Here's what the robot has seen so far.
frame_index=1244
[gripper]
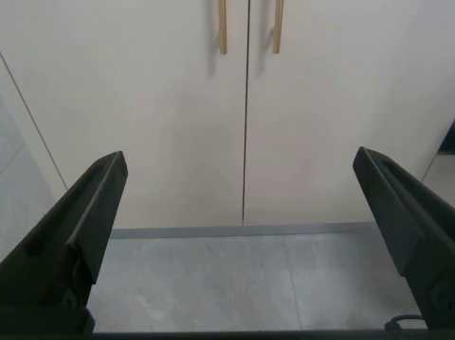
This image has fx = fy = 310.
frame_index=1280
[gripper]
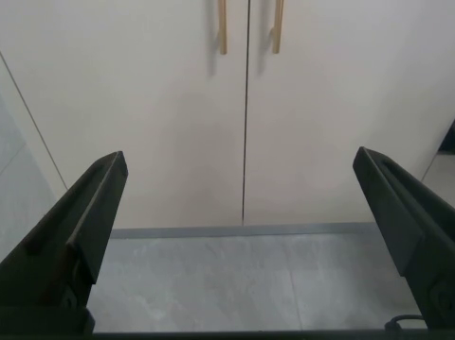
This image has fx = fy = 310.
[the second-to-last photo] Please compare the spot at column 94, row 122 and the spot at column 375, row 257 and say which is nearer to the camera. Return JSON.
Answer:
{"result": "spot at column 94, row 122"}
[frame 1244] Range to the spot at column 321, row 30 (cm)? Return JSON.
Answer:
{"result_cm": 48.2}
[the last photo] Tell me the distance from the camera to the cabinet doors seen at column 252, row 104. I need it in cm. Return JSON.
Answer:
{"result_cm": 56.9}
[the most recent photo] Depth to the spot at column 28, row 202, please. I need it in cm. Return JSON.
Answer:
{"result_cm": 61.7}
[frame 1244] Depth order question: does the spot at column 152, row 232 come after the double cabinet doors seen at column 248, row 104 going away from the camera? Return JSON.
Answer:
{"result": true}
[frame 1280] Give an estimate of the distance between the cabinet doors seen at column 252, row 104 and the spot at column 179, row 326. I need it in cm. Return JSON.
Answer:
{"result_cm": 56.9}
